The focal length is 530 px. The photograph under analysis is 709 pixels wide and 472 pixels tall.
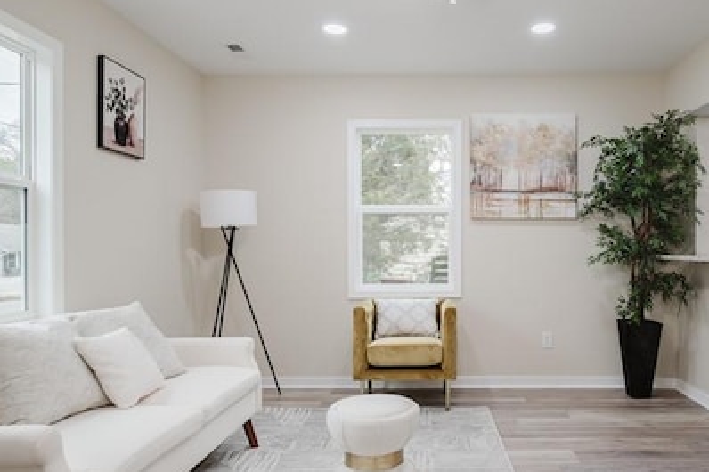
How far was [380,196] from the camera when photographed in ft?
14.8

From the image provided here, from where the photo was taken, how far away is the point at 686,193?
12.0 ft

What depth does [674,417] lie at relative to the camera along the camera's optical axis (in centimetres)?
326

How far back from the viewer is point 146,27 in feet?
12.1

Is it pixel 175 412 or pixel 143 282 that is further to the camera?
pixel 143 282

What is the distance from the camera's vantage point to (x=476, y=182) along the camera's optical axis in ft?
14.0

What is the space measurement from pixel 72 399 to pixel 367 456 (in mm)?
1226

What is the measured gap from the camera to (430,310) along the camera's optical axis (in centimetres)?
404

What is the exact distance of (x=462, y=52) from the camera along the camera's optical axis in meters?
3.80

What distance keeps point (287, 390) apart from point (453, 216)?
6.51ft

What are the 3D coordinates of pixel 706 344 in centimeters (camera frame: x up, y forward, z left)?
(-80, 354, -260)

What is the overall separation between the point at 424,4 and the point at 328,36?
811 millimetres

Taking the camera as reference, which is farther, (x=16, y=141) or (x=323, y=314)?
(x=323, y=314)

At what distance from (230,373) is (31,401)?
1.02 meters

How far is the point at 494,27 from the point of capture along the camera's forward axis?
10.9 ft

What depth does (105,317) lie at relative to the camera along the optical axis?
111 inches

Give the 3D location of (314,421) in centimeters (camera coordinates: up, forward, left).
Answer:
(-126, 357, 25)

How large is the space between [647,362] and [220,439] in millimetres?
3067

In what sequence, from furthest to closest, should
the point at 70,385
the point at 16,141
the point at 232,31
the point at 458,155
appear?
1. the point at 458,155
2. the point at 232,31
3. the point at 16,141
4. the point at 70,385

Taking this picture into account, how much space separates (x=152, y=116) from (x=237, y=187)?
933 millimetres

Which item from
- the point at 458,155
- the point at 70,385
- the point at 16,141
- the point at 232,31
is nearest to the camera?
the point at 70,385

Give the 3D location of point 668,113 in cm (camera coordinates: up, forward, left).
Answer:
(94, 377, -241)
